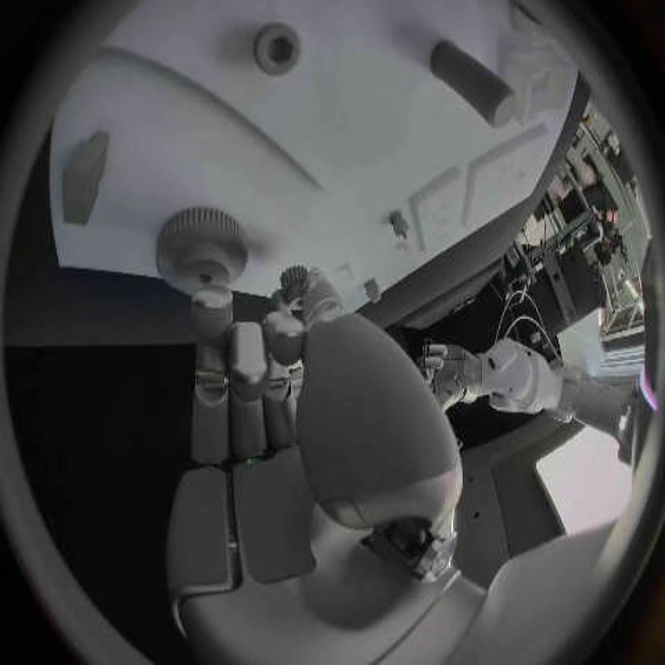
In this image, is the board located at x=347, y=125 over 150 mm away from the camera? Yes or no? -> no
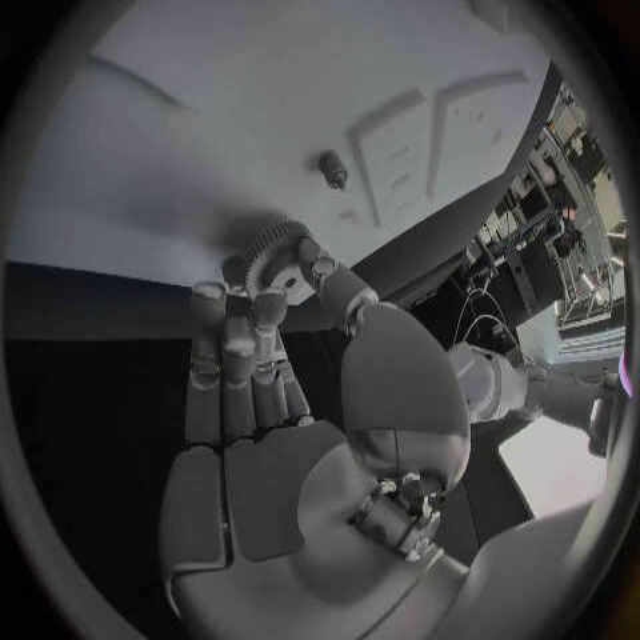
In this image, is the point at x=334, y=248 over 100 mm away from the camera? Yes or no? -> yes
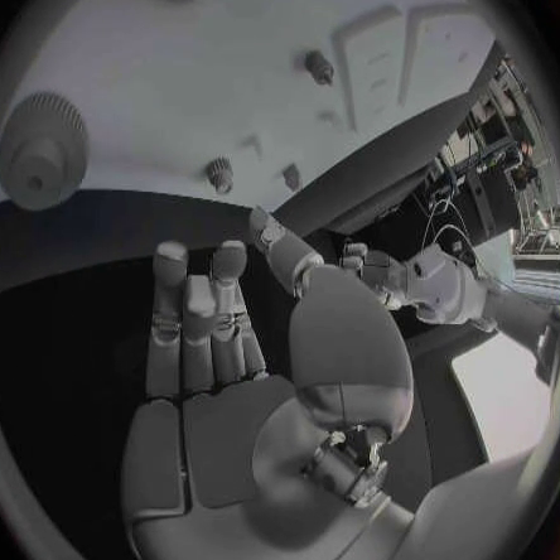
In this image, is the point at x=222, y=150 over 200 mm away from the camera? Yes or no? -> no
